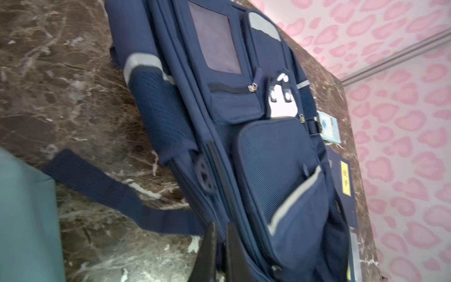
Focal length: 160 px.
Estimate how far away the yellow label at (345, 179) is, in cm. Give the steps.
True span ≈ 9.3 cm
Edge pixels: (343, 162), (347, 194)
Span in the image = sqrt((347 - 343)^2 + (194 - 162)^2) = 32 px
Distance from the camera = focal length * true span / span in the image = 160 * 9.3 / 32 = 46.5 cm
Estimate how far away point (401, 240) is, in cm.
55.0
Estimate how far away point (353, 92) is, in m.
0.724
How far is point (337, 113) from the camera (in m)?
0.593
